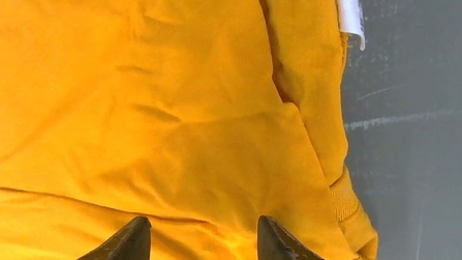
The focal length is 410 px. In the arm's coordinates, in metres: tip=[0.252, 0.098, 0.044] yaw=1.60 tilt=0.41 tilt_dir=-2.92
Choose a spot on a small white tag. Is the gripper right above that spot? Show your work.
Small white tag: at (349, 8)
Spot straight below the gripper: (208, 192)
Offset right in the image ≈ 0.043 m
Offset up in the image ≈ 0.074 m
Image right, in the arm's axes = (cos(yaw), sin(yaw)) = (cos(1.60), sin(1.60)) = (-0.029, 1.000)
Image up, in the arm's axes = (-sin(yaw), cos(yaw)) = (-1.000, -0.029)
Move = offset right * image right + offset up * image up = 0.043 * (-0.029, 1.000) + 0.074 * (-1.000, -0.029) = (-0.075, 0.041) m
Target = tip + move = (0.252, 0.098) + (-0.075, 0.041) = (0.177, 0.139) m
Distance to move = sqrt((-0.075)^2 + 0.041^2) = 0.085 m
Lined up (within 0.02 m)? 0.085 >= 0.02, so no
